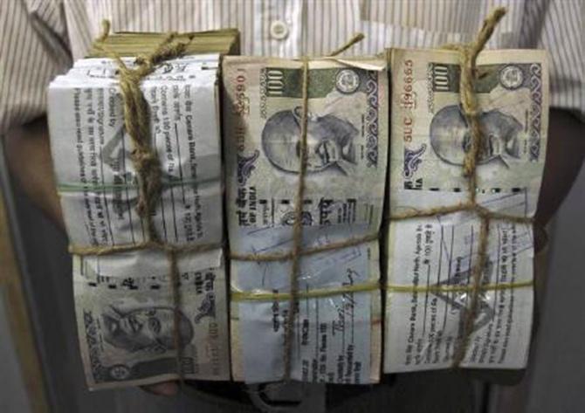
Camera distance of the 100 rupee note located at (325, 212)? (Unit: inches) Use a full sentence. The 100 rupee note located at (325, 212) is at a depth of 20.8 inches.
What's the depth to the bundled cash stacked vertically located at (114, 222)? (Unit: inches) Use a full sentence. The picture puts the bundled cash stacked vertically located at (114, 222) at a depth of 20.4 inches.
How much distance lies between the bundled cash stacked vertically located at (114, 222) and the 100 rupee note located at (325, 212), point to point? (Unit: inches) Use a full sentence. The bundled cash stacked vertically located at (114, 222) and the 100 rupee note located at (325, 212) sit about 4.0 inches from each other.
Find the distance between point (121, 232) and the camera. (Unit: inches) Use a full sentence. Measured from the camera, point (121, 232) is 20.5 inches away.
I need to know which is nearer the camera, point (211, 3) or point (108, 78). Use a full sentence. For point (211, 3) versus point (108, 78), closer to the camera is point (108, 78).
